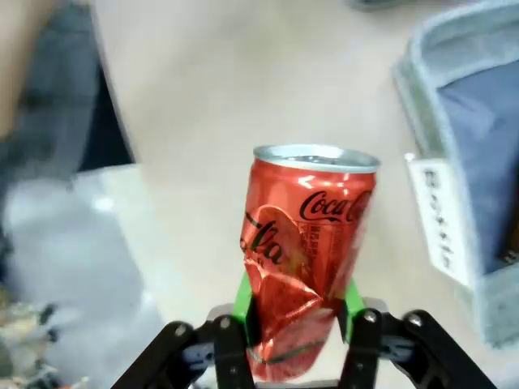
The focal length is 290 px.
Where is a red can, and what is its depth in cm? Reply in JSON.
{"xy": [309, 194], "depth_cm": 9.5}
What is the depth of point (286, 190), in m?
0.097
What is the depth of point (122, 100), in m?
0.333
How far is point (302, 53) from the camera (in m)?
0.254
